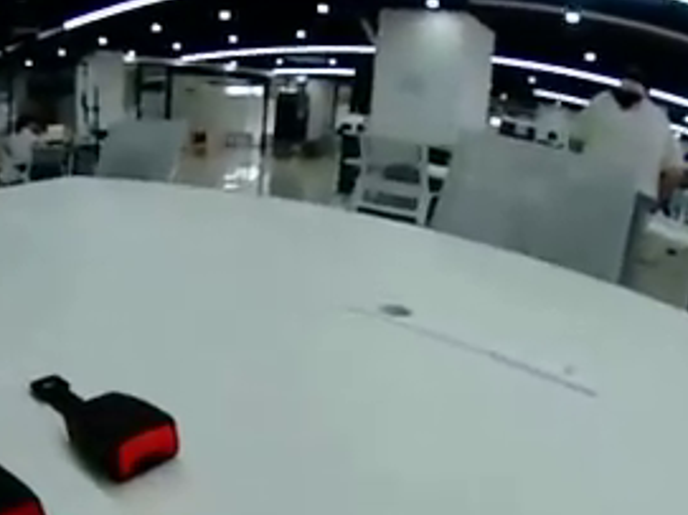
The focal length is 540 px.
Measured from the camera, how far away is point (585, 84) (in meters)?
5.806

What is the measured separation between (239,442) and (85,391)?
0.139 meters

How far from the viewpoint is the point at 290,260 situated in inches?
32.02

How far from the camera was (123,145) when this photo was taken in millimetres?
1781

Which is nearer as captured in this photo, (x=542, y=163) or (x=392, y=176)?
(x=542, y=163)

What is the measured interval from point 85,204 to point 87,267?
2.039ft

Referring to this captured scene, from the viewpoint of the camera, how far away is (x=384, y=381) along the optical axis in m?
0.450

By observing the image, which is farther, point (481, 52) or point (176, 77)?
point (176, 77)

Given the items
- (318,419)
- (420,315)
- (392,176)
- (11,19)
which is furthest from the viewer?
(11,19)

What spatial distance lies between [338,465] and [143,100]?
6.530 m

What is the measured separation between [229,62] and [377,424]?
6802 mm

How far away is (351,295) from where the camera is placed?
0.676m

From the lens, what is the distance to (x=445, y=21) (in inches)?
193.00

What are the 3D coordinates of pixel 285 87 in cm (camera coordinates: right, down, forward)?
(-63.1, -211.2, 636.0)

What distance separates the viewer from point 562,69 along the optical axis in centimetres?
570.0

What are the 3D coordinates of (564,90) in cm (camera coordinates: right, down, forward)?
(267.5, -215.6, 595.1)

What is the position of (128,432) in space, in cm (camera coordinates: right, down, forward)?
(-12.4, 9.8, 27.8)

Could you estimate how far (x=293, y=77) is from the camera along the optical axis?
6.374 metres

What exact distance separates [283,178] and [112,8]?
2.872 metres

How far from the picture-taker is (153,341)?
1.554ft

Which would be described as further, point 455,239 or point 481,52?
point 481,52

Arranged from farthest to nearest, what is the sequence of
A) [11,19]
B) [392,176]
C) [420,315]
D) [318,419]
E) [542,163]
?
1. [11,19]
2. [392,176]
3. [542,163]
4. [420,315]
5. [318,419]

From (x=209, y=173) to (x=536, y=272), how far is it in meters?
5.305
